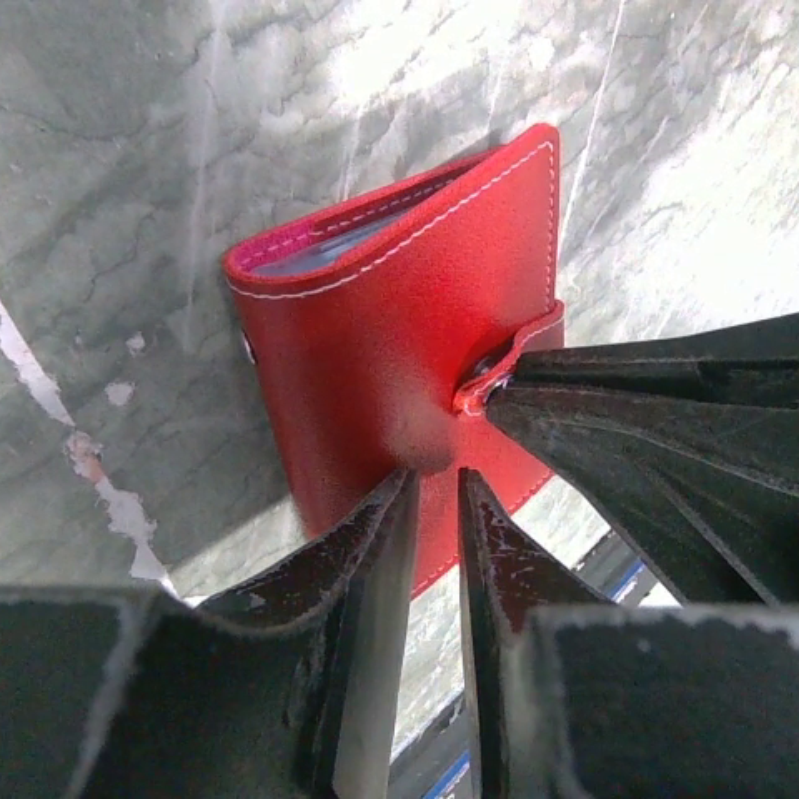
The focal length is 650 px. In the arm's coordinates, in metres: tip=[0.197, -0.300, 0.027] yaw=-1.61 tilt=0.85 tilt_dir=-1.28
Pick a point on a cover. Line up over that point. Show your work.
Cover: at (397, 318)
Where the gripper would land: (438, 469)
Gap right in the image ≈ -0.011 m
Gap up in the image ≈ 0.046 m
Image right, in the arm's axes = (cos(yaw), sin(yaw)) = (cos(-1.61), sin(-1.61)) = (-0.039, -0.999)
Image up, in the arm's axes = (-sin(yaw), cos(yaw)) = (0.999, -0.039)
Move = gap right · image right + gap up · image up = -0.011 · (-0.039, -0.999) + 0.046 · (0.999, -0.039) = (0.046, 0.009) m
New position = tip + move = (0.197, -0.300) + (0.046, 0.009) = (0.243, -0.291) m
Length of the move = √(0.046² + 0.009²) = 0.047 m
Already lined up (within 0.02 m)? 0.047 ≥ 0.02, so no
